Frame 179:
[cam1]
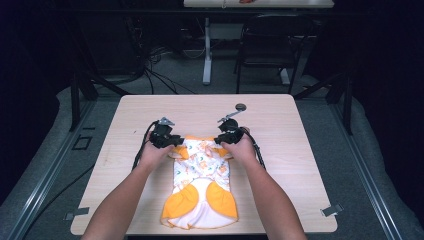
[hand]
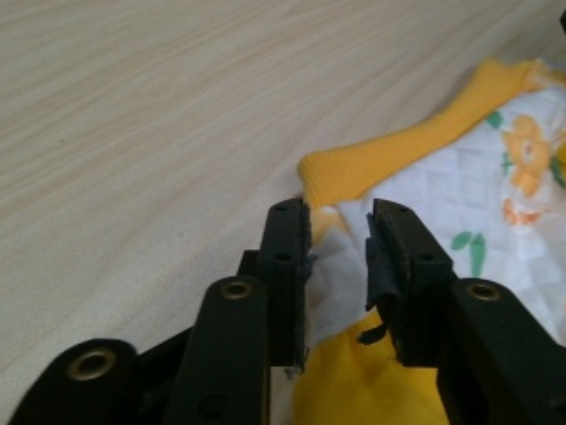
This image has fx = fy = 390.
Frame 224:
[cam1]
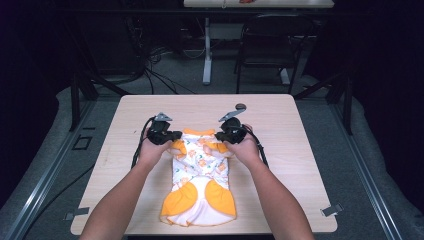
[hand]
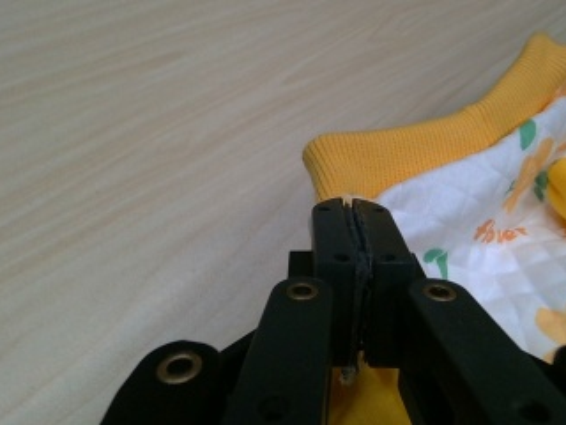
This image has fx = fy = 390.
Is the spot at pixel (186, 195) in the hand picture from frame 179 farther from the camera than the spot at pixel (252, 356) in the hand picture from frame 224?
yes
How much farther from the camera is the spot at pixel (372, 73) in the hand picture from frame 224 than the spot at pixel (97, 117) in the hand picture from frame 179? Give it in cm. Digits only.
7.9
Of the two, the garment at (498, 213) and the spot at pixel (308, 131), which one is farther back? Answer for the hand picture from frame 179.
spot at pixel (308, 131)
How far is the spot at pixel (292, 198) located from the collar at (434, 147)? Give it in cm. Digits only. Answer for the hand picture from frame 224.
9.0
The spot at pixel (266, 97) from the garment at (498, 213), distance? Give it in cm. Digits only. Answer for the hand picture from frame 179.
10.4
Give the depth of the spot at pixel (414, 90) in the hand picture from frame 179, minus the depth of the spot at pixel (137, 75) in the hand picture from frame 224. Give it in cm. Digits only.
-5.3
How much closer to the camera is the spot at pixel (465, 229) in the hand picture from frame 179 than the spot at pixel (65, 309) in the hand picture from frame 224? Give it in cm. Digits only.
5.5
